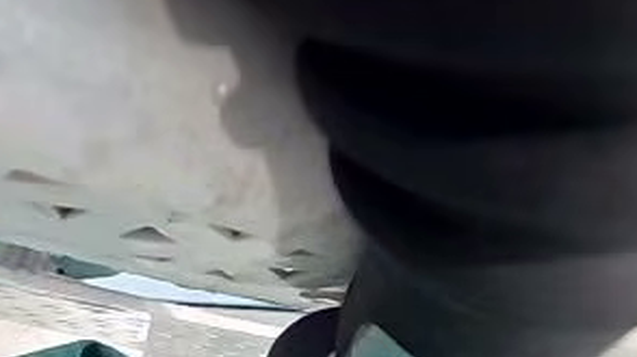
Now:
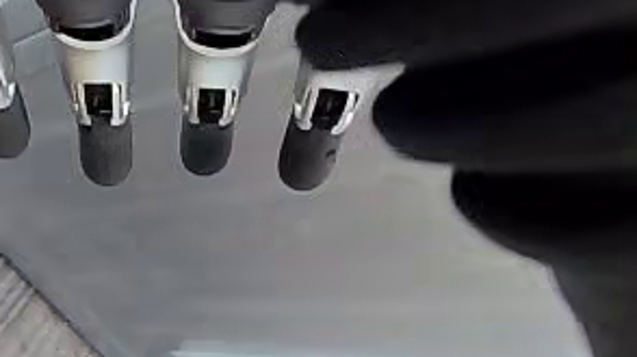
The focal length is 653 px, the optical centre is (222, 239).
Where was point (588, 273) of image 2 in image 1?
on the gripper
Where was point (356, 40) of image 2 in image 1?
on the gripper
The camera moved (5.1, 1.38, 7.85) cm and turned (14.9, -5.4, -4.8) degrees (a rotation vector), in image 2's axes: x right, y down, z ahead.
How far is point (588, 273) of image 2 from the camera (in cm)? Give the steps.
Same point in image 1: it moves with the camera, so can't triangulate
Depth ≈ 6.7 cm
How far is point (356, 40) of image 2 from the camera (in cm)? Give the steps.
Same point in image 1: it moves with the camera, so can't triangulate
Depth ≈ 6.9 cm
